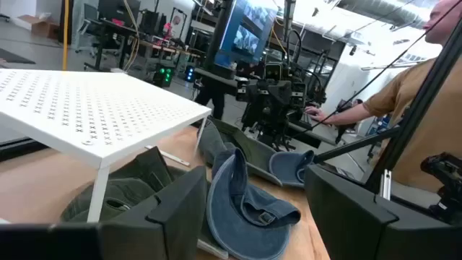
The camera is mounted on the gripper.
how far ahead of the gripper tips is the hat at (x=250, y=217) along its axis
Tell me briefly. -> 22.3 cm more.
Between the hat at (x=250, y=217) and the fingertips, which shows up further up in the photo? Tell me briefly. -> The fingertips are further up in the photo.
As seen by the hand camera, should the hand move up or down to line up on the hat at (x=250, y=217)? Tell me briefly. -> Needs to go down.
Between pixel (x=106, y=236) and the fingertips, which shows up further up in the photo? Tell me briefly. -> The fingertips are further up in the photo.
